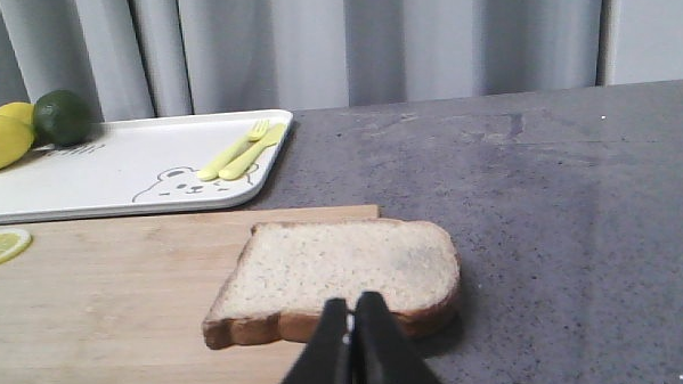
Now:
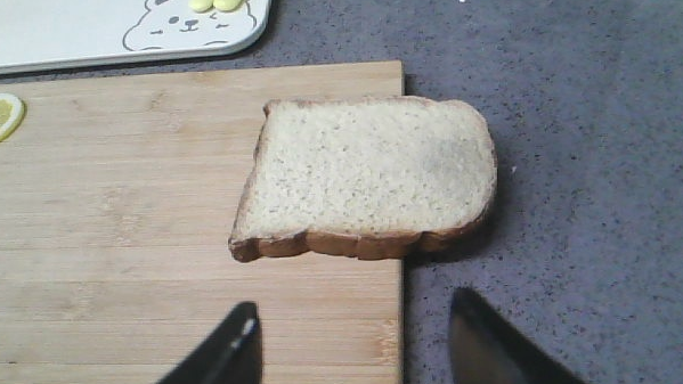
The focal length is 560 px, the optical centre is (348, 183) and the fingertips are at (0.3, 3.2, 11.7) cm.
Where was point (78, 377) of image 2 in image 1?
out of view
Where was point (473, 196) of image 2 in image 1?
[437, 286]
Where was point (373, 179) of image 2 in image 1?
[345, 275]
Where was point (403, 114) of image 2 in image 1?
[375, 230]
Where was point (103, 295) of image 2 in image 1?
[70, 378]
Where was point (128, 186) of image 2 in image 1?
[114, 293]
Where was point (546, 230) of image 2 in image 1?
[512, 332]
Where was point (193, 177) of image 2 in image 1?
[177, 286]
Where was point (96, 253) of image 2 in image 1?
[71, 344]
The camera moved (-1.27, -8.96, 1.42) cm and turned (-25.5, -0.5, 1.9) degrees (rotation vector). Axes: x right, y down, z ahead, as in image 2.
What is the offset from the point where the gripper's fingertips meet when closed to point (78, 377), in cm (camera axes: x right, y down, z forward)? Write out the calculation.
In image 1: out of view, so can't triangulate
Depth ~ 27.0 cm
Right of the camera ~ -12.9 cm
Down from the camera ~ 9.2 cm
From the fingertips = (right, down, depth) - fingertips = (-12.9, 9.2, 27.0) - (0.3, 3.2, 11.7) = (-13.2, 6.0, 15.3) cm
Between the fingers? no
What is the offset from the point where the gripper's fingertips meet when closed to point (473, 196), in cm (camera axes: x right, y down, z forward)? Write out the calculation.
In image 1: (437, 286)
Lens distortion: small
Without the rotation = (437, 286) rotated by (25.5, 0.5, -1.9) degrees = (443, 29)
Disparity in y = 29 - 196 = -167 px
Pixels from centre = 29 - 183 = -154 px
Depth = (focal length * move down - pixels from centre * move ahead) / disparity = (560 * (-8.96) - (-154) * 1.42) / (-167) = (-5017.6 - (-218.68)) / (-167) = -4798.92 / (-167) = 28.7 cm
Right of the camera = (x - centre x) * depth / focal length = (473 - 348) * 28.7 / 560 = 6.4 cm
Down from the camera = (y - centre y) * depth / focal length = (196 - 183) * 28.7 / 560 = 0.7 cm
From the fingertips = (right, down, depth) - fingertips = (6.4, 0.7, 28.7) - (0.3, 3.2, 11.7) = (6.1, -2.5, 17.0) cm
Between the fingers? no
